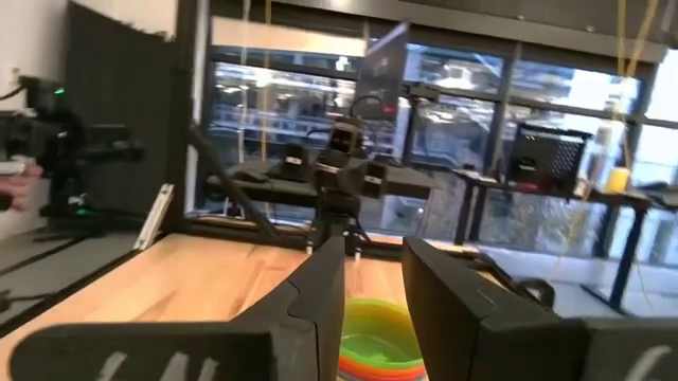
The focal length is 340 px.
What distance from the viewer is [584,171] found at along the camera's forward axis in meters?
2.292

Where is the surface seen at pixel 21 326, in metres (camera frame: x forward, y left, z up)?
(0.387, 0.369, -0.154)

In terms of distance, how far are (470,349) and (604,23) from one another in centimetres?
455.8

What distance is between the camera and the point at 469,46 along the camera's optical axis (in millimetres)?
3577

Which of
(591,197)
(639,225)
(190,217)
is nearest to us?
(190,217)

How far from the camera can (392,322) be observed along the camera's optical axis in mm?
386

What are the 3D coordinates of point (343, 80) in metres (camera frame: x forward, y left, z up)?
(3.580, 0.011, 1.154)

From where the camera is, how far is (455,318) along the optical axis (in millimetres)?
67

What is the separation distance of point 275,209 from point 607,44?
403.0 cm

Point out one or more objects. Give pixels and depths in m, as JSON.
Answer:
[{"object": "pale wooden table", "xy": [213, 280], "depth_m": 0.566}, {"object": "round translucent green plastic bowl", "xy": [377, 325], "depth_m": 0.388}]

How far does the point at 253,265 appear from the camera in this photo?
650 mm

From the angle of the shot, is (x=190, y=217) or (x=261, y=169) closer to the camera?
(x=190, y=217)

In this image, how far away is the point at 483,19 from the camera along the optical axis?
3.443 meters

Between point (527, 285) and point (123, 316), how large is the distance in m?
0.684

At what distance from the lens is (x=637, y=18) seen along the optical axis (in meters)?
3.392

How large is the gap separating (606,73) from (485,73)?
127.5 centimetres

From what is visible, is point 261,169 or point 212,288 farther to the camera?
point 261,169

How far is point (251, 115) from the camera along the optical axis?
11.921 feet
